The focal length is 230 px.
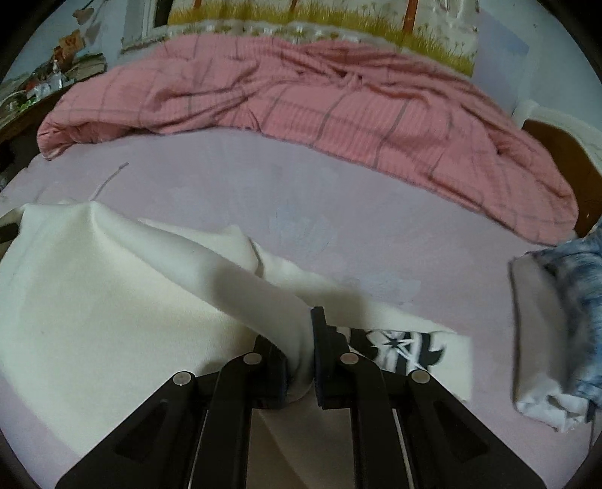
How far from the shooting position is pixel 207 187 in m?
0.27

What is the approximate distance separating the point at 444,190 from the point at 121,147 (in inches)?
25.56

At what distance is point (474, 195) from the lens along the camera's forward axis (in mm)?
336

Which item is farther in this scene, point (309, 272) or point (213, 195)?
point (213, 195)

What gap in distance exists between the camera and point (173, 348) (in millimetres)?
123

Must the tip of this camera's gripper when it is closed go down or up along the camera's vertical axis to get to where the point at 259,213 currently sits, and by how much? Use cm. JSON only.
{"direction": "up", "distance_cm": 8.0}

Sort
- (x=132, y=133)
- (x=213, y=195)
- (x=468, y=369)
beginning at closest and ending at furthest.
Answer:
1. (x=468, y=369)
2. (x=213, y=195)
3. (x=132, y=133)

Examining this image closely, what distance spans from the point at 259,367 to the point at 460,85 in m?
0.75

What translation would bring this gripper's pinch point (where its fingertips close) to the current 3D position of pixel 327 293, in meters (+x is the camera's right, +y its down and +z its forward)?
(0.021, -0.004, 0.054)

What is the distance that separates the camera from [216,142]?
363 millimetres

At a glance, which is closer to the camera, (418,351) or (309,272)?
(418,351)

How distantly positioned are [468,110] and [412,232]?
0.44 metres

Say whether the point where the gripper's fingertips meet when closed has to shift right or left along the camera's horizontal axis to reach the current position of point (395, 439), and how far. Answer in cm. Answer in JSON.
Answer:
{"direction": "right", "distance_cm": 2.3}

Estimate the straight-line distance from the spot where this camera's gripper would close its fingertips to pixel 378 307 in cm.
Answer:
8.0

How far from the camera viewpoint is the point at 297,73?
431mm

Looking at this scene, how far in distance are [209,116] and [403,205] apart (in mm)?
403

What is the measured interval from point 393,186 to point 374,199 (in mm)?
64

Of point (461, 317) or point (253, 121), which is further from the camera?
point (253, 121)

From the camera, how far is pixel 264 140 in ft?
1.27

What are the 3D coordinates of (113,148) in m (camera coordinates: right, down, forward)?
(-0.398, -0.224, 0.335)

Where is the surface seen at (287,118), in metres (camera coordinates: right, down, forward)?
(-0.024, -0.254, 0.383)

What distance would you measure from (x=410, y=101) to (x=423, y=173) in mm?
149

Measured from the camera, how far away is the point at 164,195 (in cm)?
25.0

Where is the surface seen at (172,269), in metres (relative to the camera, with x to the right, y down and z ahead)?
(-0.079, 0.010, 0.128)

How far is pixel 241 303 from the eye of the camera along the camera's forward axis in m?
0.11

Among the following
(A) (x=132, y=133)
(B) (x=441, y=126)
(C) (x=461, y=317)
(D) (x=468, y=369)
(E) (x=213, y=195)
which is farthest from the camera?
(A) (x=132, y=133)

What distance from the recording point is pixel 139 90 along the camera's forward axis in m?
0.30
